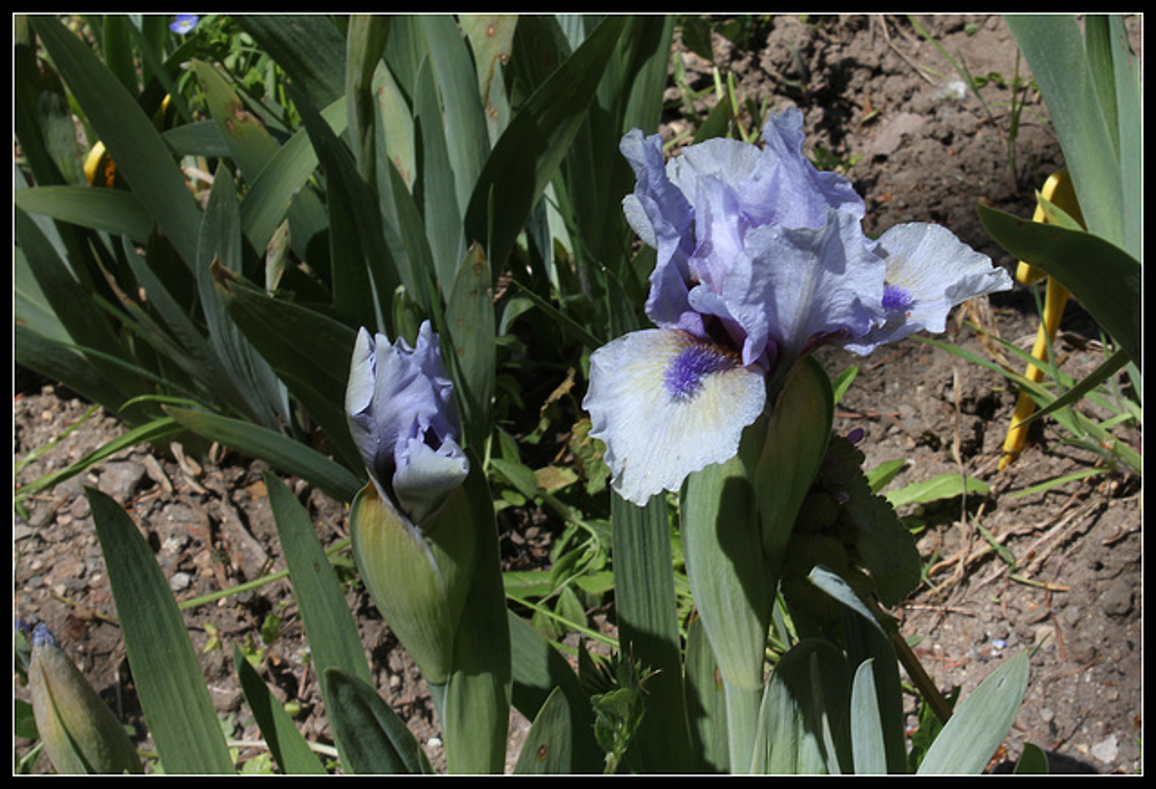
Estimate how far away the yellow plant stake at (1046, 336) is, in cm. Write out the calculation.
Opposite edges: (1069, 175), (999, 470)
Real size ≈ 9.0 cm
Size in pixels = √((1069 - 999)² + (470 - 175)²) = 303 px
Focal length ≈ 3260 px
Distance = focal length · real size / size in pixels = 3260 · 9.0 / 303 = 96.8 cm
